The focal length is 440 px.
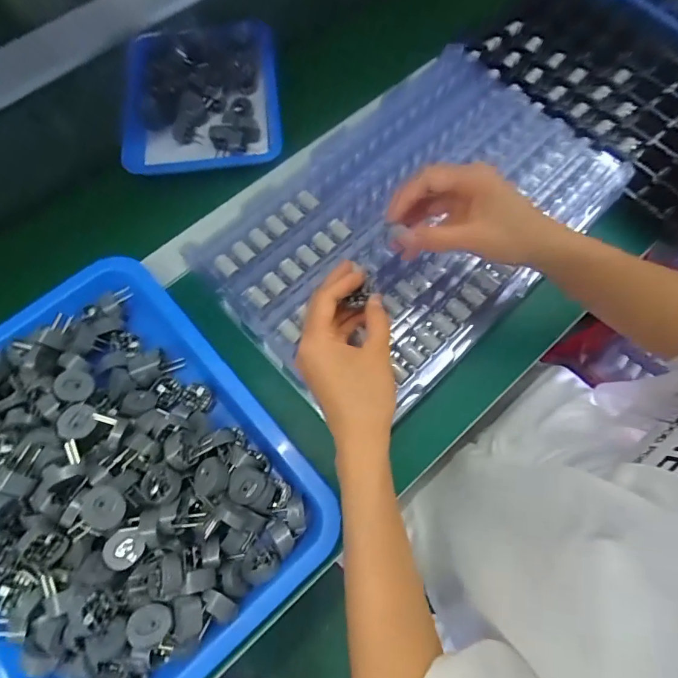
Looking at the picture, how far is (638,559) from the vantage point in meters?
0.187

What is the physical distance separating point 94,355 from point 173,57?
0.378 meters

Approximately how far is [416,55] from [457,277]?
619mm

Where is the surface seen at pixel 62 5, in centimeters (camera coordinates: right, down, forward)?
(-55.1, -66.4, 87.8)

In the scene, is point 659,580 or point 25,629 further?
point 25,629

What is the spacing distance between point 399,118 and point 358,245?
15.8 centimetres

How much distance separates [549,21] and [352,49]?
1.095 ft

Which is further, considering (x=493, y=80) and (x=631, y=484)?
(x=493, y=80)

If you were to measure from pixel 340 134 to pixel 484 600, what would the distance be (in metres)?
0.412

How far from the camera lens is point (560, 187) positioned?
1.391 ft

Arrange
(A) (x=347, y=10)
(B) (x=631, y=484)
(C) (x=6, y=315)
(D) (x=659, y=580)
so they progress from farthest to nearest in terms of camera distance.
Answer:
(C) (x=6, y=315) > (A) (x=347, y=10) > (B) (x=631, y=484) > (D) (x=659, y=580)

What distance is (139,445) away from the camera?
337 millimetres

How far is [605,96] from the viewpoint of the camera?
48.7 cm

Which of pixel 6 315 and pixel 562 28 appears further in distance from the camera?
pixel 6 315

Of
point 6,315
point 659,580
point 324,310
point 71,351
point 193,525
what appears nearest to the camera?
point 659,580

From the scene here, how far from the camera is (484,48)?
0.511 metres

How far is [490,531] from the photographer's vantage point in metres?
0.318

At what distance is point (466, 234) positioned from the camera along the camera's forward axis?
1.066 feet

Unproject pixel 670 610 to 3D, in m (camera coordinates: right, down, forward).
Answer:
(0.125, 0.102, 0.167)

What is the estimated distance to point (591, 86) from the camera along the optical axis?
49.0 cm

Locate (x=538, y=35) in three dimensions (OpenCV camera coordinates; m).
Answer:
(0.232, -0.353, 0.514)

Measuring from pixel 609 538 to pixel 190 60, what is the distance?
612 mm

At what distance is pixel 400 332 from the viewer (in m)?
0.377
